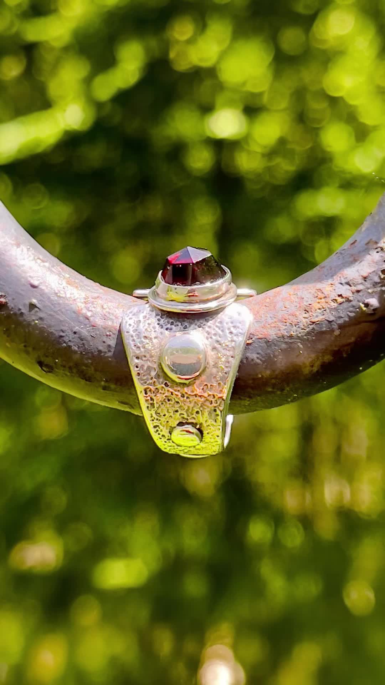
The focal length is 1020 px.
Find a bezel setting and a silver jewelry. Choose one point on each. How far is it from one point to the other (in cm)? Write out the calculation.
Bezel setting: pixel (193, 295), depth ≈ 13.8 cm
Silver jewelry: pixel (187, 352), depth ≈ 13.4 cm
Offset in the image plane ≈ 0.8 cm
Depth offset = 13.8 − 13.4 = 0.4 cm
Total distance = √(offset in the image plane² + depth offset²) = √(0.8² + 0.4²) = 0.9 cm
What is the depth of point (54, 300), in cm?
14.0
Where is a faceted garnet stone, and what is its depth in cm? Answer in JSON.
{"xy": [192, 267], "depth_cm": 13.8}
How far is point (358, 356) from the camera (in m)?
0.135
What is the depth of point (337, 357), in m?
0.135
